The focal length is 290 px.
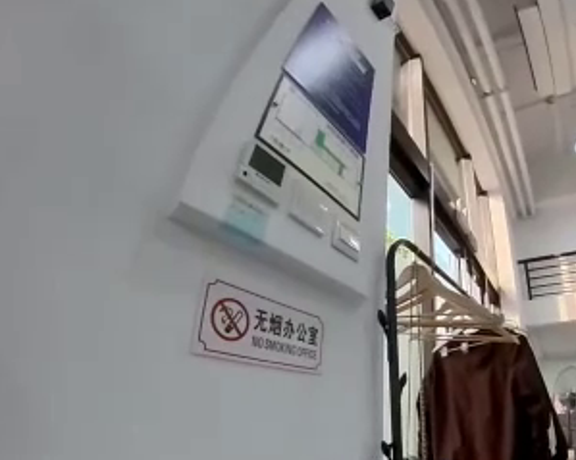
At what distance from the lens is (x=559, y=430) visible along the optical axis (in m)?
0.614

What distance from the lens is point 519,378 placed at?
2.305 ft

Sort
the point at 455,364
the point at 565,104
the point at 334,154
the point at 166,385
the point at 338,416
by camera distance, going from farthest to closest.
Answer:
the point at 565,104 > the point at 455,364 > the point at 334,154 > the point at 338,416 > the point at 166,385

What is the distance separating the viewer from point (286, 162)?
575 mm

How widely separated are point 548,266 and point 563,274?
32.1 cm

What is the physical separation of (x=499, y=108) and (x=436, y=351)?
3.763 metres

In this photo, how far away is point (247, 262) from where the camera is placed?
1.650 feet

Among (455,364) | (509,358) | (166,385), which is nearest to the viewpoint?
(166,385)

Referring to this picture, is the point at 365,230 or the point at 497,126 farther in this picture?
the point at 497,126

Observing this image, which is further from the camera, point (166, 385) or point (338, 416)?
point (338, 416)

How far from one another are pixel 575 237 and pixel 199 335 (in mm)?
5897

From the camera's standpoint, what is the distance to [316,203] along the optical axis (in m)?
0.597

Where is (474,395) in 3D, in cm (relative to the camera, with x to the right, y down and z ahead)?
(71.0, 63.7, 84.2)

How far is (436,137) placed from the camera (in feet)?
10.632

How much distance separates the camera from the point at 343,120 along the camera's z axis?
0.765 m

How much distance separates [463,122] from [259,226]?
12.895ft

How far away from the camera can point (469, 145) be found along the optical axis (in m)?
3.630

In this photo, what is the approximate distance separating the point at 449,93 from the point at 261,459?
394.6cm

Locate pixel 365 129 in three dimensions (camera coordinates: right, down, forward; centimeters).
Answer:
(20.2, -29.3, 83.8)

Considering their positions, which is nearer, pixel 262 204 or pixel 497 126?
pixel 262 204

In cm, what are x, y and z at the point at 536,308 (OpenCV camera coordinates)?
(409.0, 110.1, 353.5)

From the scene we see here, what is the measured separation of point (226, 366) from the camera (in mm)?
411

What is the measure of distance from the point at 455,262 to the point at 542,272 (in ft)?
10.910
